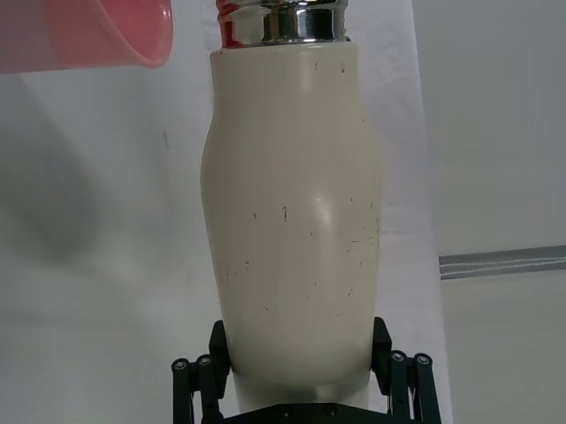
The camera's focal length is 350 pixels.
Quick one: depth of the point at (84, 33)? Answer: 0.103 m
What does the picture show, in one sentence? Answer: A black gripper has its jaws on either side of a scuffed cream bottle, with a pink cup-like object nearby on a pale surface.
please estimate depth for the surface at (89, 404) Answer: 0.190 m
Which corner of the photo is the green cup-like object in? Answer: The cup-like object is pink, not green, and it is in the top left corner.
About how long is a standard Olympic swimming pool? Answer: A standard Olympic swimming pool is 50 meters long.
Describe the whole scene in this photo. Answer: A cream-colored bottle with a shiny metallic neck lies between the black jaws of a gripper, its surface marked with small dark chips and scratches. Part of a pink cup-like object shows at the top left. The background is a pale, whitish surface with a gray strip on the right.
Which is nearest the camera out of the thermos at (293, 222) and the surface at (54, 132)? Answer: the thermos at (293, 222)
